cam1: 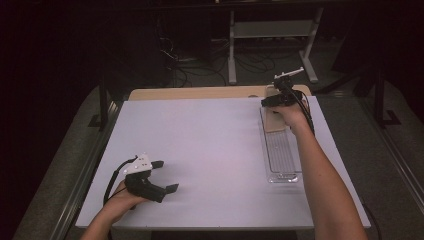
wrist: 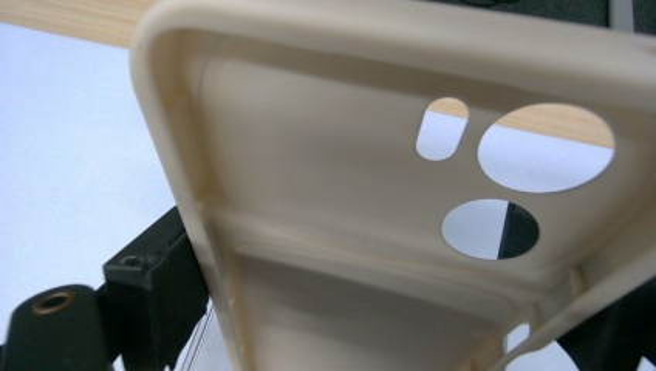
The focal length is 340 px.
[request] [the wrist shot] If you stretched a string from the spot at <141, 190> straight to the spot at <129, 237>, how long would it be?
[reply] ~31 millimetres
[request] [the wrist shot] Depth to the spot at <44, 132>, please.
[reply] ~240 millimetres
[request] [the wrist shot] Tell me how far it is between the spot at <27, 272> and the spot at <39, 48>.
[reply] ~185 millimetres
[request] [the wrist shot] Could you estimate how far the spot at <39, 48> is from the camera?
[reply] ~271 millimetres
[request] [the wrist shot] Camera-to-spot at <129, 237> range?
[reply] ~206 millimetres
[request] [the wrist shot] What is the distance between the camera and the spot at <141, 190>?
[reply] ~218 millimetres
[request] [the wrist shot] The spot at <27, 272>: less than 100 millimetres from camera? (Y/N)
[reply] N
